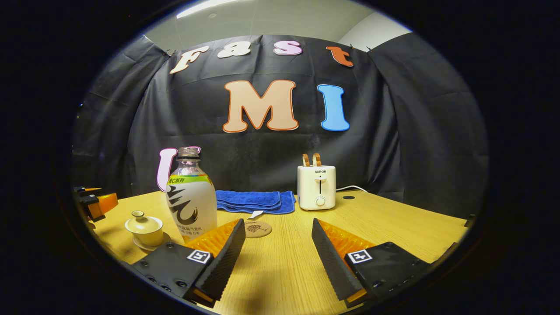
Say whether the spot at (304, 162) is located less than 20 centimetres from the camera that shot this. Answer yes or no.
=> No
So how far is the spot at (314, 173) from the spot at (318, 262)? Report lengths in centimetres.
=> 35.2 centimetres
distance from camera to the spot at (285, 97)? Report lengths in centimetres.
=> 69.0 centimetres
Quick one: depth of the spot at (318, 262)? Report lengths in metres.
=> 0.200 metres
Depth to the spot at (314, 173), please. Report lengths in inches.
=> 19.8 inches
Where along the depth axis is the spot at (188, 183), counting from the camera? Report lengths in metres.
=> 0.127 metres
